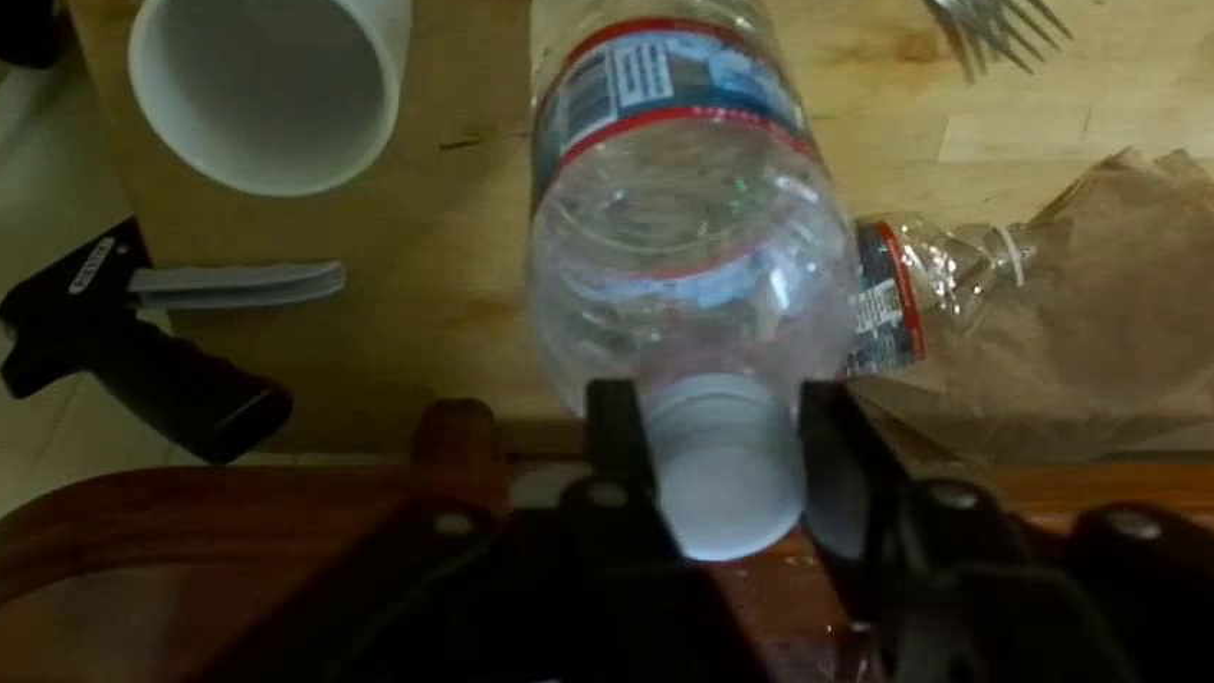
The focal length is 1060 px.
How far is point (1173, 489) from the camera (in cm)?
39.3
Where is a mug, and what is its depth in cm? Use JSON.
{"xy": [274, 16], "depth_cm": 39.6}
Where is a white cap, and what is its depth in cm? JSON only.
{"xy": [715, 419], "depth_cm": 16.1}
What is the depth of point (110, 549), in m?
0.398
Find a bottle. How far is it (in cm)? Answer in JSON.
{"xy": [689, 249], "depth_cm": 18.1}
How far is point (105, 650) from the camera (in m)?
0.435
